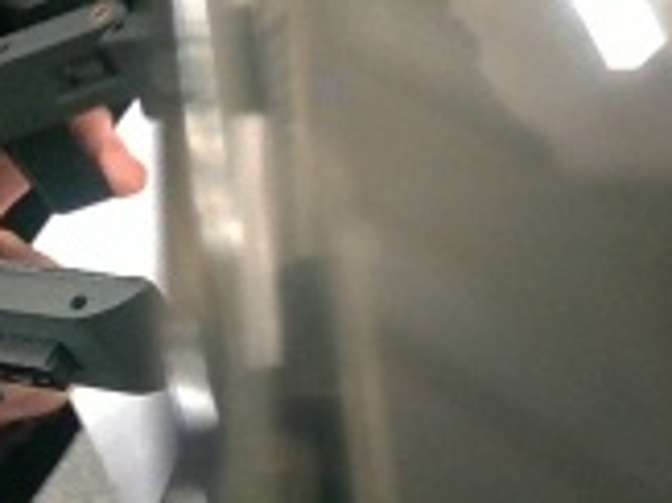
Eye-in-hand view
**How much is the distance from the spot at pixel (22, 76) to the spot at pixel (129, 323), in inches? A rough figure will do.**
3 in

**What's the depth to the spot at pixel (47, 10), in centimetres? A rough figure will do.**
22 cm

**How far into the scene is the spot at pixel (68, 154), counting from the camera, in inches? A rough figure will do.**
9 in

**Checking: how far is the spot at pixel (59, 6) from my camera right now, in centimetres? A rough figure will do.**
22 cm

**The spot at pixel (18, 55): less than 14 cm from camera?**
no

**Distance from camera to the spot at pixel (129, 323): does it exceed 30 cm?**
no

